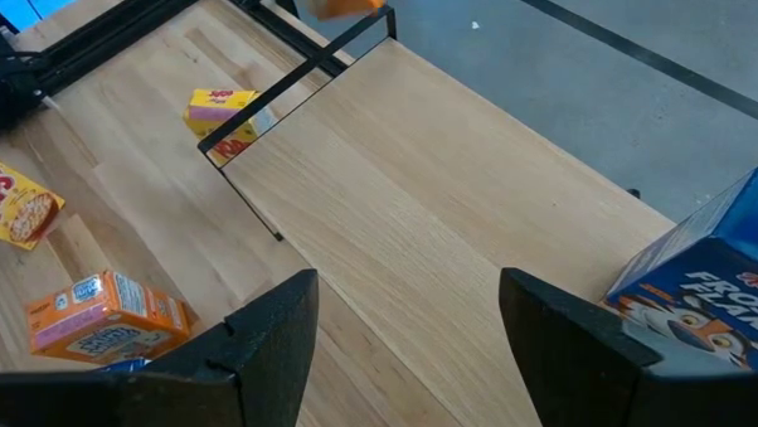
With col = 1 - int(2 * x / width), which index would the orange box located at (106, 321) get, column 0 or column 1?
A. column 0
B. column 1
B
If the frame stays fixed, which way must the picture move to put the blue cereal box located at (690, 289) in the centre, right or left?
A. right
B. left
B
